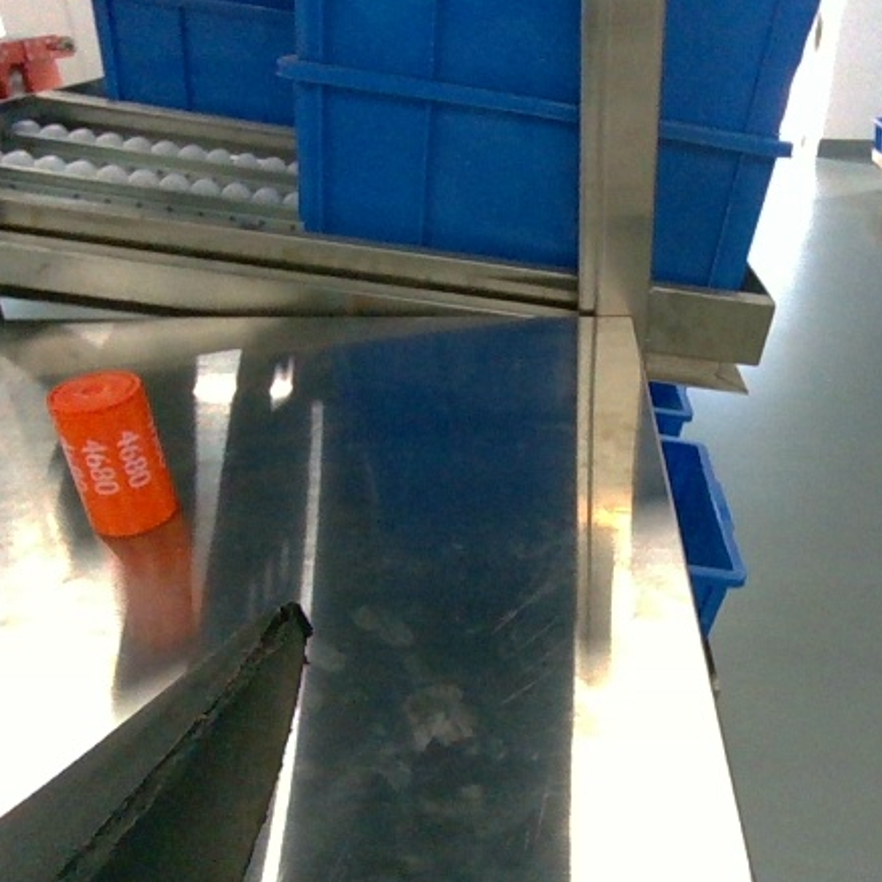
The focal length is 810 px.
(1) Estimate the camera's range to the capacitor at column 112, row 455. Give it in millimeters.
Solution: About 433 millimeters
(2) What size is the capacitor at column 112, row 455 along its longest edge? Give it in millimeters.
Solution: About 93 millimeters
